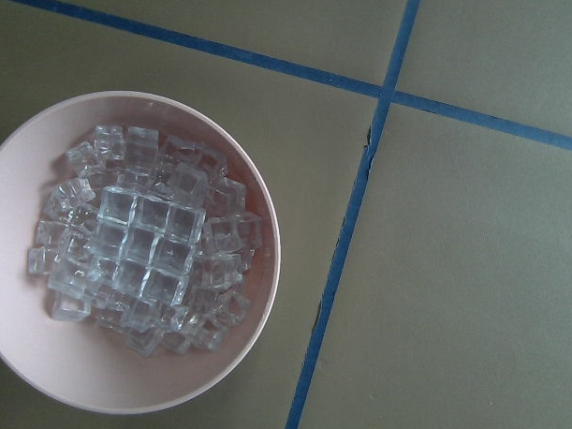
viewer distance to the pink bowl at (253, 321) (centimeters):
28.7
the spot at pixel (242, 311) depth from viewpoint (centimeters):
31.5
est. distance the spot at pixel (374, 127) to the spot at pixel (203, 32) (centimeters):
16.3
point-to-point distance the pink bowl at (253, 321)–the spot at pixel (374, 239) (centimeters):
12.8
